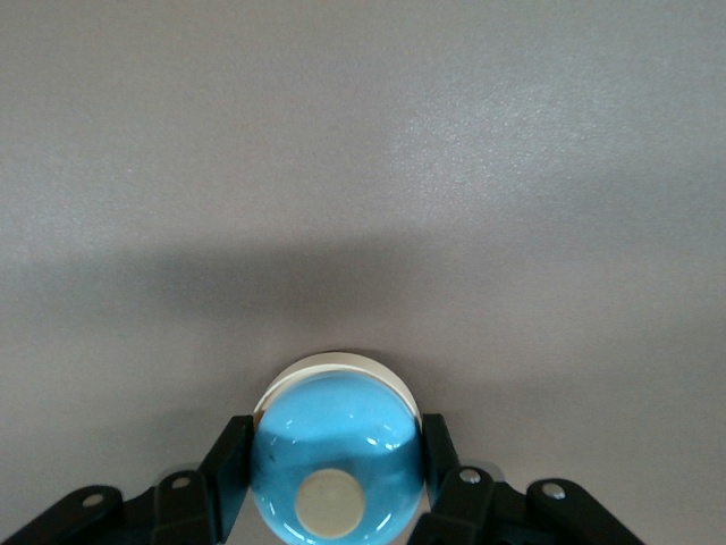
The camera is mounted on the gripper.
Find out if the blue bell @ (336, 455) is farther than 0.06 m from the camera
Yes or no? Yes
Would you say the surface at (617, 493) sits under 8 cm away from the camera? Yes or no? No
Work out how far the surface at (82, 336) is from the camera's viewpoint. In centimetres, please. Its depth is about 16.8 cm.
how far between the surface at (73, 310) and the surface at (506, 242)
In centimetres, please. Looks like 16.5 cm.
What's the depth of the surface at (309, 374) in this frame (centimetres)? About 15.0 cm from the camera.
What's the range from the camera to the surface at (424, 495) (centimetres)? That's 16.6 cm.
